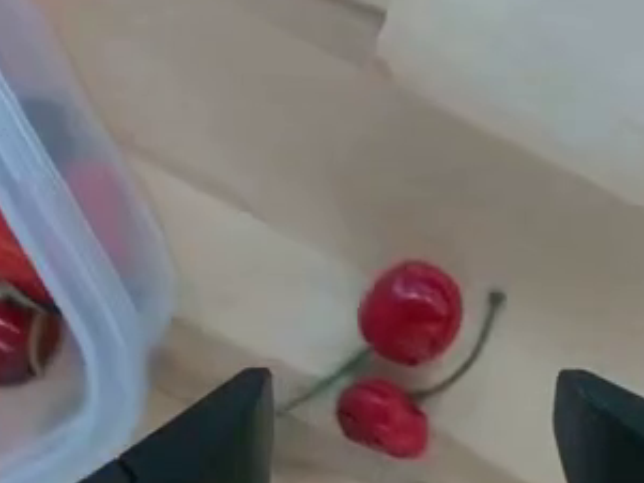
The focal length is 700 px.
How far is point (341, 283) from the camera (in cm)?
17.5
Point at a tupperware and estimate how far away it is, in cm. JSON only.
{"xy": [35, 432], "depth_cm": 20.1}
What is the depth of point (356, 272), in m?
0.174
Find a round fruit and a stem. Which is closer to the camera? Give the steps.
Round fruit: at (409, 304), depth ≈ 15.5 cm
Stem: at (428, 392), depth ≈ 17.8 cm
Compare the depths: 15.5 < 17.8
Closer: round fruit
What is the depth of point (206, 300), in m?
0.182
